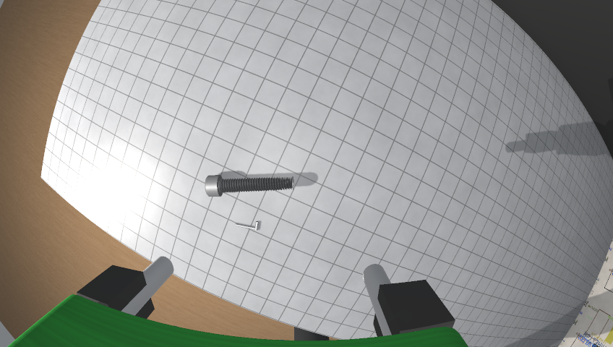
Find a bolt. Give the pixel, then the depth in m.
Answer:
(221,185), 0.340 m

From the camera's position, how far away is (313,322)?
394 mm

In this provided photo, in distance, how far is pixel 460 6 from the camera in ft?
1.132

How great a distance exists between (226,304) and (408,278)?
1329mm

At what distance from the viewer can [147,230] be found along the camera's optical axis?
0.364 metres

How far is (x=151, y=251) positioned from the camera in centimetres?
36.8

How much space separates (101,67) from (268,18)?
1.064 ft

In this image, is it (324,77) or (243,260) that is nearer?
(324,77)

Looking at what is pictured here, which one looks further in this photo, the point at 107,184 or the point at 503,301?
the point at 503,301

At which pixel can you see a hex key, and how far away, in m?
(248, 226), 0.367 m

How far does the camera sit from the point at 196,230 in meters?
0.368

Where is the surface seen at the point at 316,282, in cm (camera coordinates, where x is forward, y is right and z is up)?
(38.5, 1.7, -17.7)

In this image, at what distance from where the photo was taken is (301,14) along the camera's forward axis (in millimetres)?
340

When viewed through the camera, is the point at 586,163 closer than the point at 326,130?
No

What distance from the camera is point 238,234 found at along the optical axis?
37.1 cm

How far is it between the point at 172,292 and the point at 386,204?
60.95 inches

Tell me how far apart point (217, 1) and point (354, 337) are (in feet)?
2.116

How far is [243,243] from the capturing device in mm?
373

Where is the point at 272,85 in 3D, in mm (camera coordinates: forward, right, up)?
(350, -50, 128)
